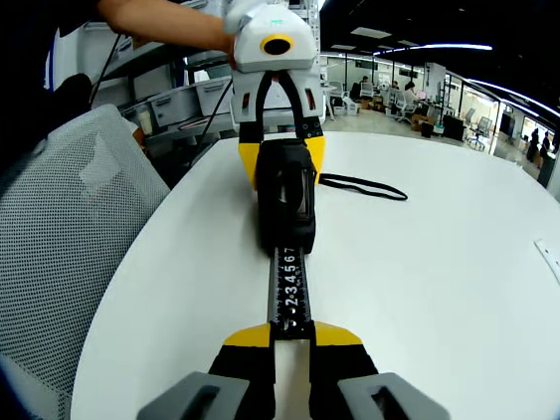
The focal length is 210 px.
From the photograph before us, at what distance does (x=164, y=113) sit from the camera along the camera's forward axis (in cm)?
114.3

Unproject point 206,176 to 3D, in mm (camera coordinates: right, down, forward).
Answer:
(-124, -57, 336)

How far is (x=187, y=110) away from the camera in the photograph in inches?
45.79

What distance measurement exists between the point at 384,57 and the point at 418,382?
690.8cm

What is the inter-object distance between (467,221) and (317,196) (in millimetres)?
208

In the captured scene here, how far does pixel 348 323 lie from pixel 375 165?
28.0 centimetres

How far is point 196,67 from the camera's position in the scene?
192.3 centimetres

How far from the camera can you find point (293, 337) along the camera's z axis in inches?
4.34

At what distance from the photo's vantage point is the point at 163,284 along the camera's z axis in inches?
6.31

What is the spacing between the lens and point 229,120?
3.163 feet

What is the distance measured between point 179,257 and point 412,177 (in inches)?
13.49

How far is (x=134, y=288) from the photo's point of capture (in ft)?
0.511

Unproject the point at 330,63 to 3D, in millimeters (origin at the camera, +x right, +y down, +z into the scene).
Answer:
(1377, -4352, 4953)

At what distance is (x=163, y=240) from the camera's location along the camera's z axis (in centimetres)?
21.0

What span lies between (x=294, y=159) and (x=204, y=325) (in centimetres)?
14.1

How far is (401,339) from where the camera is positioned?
10.3 cm

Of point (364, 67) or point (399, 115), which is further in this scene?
point (364, 67)

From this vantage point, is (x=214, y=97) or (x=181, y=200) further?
(x=214, y=97)

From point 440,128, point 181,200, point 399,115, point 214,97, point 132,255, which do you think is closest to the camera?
point 132,255

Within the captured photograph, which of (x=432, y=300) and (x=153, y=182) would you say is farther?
(x=153, y=182)

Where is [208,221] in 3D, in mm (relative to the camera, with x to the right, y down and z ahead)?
(-83, 12, 232)

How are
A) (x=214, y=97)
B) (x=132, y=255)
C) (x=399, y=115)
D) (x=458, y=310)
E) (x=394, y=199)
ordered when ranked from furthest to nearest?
(x=399, y=115)
(x=214, y=97)
(x=394, y=199)
(x=132, y=255)
(x=458, y=310)

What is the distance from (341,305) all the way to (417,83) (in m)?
6.672
